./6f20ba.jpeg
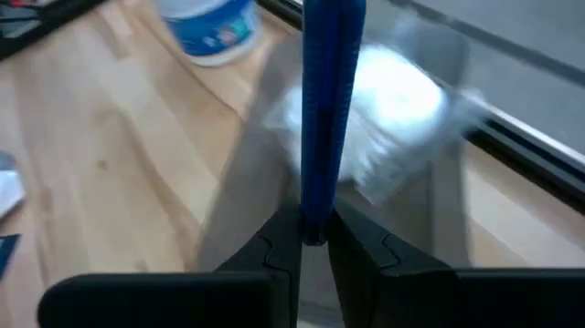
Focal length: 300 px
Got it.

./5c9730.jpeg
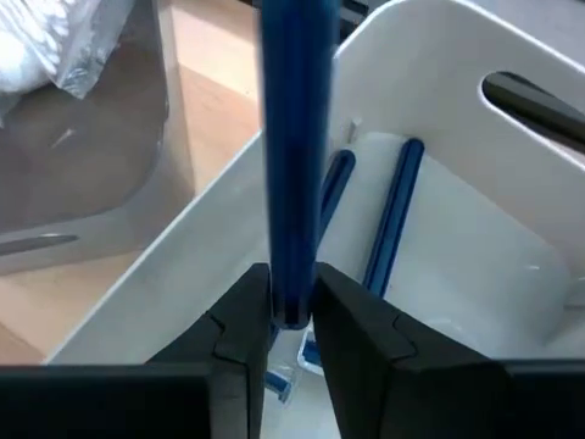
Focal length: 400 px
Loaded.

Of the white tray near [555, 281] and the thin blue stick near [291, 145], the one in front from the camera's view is the thin blue stick.
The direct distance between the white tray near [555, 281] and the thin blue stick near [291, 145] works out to 7 in.
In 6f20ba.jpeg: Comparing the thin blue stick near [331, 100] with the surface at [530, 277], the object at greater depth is the thin blue stick near [331, 100].
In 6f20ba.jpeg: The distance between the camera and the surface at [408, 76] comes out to 8 in.
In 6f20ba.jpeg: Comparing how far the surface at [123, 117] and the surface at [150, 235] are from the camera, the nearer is the surface at [150, 235].
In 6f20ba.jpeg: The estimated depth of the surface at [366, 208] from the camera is 9 in.
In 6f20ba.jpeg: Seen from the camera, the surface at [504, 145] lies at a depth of 9 in.
